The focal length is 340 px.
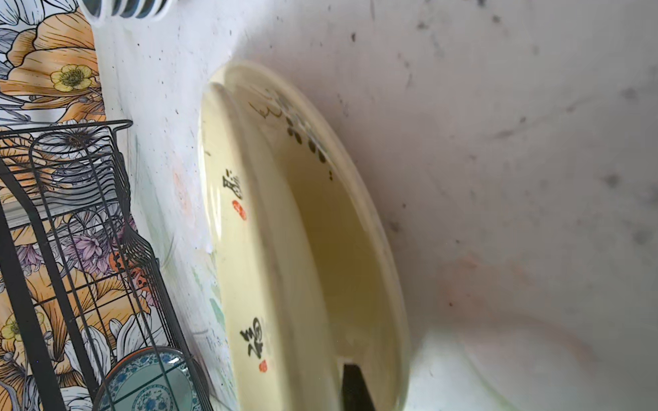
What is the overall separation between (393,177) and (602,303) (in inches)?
2.12

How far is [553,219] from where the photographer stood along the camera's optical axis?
0.069m

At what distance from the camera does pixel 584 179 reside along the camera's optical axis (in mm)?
62

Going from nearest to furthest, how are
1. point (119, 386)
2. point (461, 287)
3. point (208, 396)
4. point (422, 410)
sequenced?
1. point (461, 287)
2. point (422, 410)
3. point (119, 386)
4. point (208, 396)

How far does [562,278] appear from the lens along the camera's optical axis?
7.1 centimetres

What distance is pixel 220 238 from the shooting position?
0.160 metres

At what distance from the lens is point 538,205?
70 millimetres

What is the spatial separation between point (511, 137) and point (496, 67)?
1.4 cm

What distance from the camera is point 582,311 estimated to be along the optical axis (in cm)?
7.0

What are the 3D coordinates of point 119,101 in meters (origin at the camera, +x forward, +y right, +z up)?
(0.472, -0.300, 0.139)

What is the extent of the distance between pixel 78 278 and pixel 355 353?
2.874 ft

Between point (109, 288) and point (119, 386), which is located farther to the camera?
point (109, 288)

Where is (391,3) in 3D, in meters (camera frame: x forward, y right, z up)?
(0.083, 0.016, 0.048)

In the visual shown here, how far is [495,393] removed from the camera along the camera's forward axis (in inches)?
3.69

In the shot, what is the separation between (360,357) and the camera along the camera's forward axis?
11.6 cm

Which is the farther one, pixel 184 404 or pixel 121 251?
pixel 121 251
